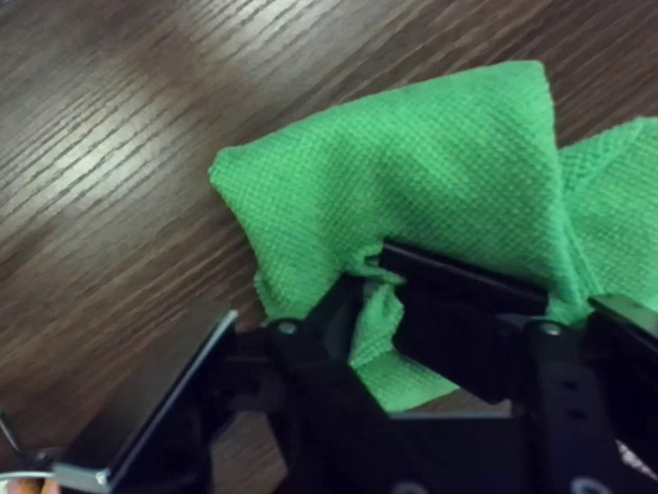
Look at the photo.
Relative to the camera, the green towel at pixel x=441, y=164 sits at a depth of 13.0 centimetres.
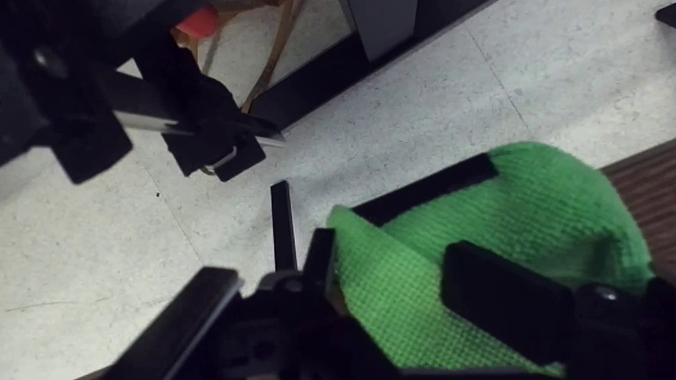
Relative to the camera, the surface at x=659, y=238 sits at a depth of 15.5 centimetres.
